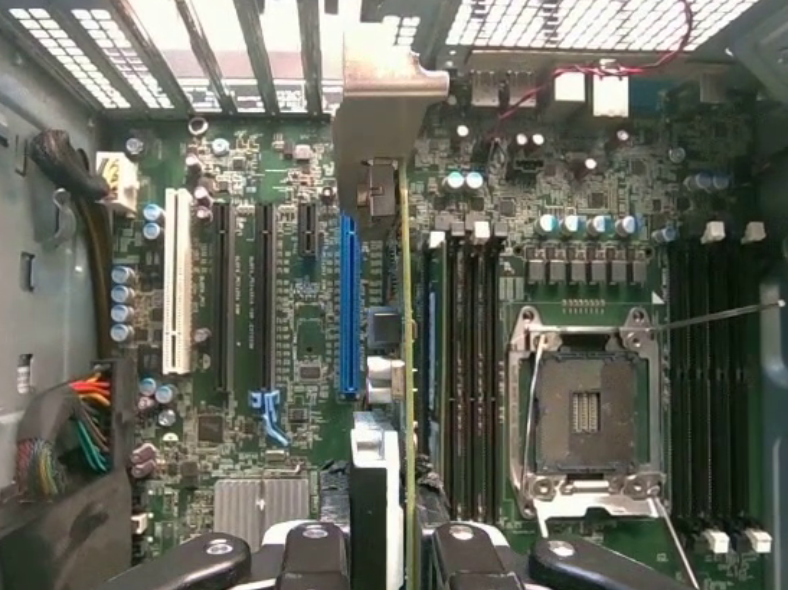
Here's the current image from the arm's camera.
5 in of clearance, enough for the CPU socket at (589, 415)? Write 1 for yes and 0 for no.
1
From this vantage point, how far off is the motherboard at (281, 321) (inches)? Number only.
10.8
